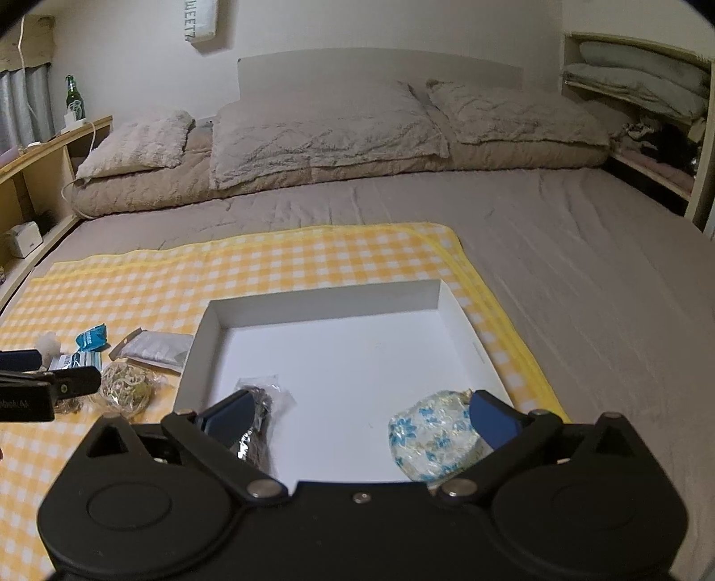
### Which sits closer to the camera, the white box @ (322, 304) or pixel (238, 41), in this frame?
Closer: the white box @ (322, 304)

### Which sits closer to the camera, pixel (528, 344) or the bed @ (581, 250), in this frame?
Closer: pixel (528, 344)

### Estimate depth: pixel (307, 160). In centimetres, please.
I'd estimate 84.5 cm.

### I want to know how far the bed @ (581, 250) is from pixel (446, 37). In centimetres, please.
102.0 cm

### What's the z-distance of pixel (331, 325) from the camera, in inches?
17.2 in, roughly.

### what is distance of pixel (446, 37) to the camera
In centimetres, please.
Estimated at 94.1 cm.

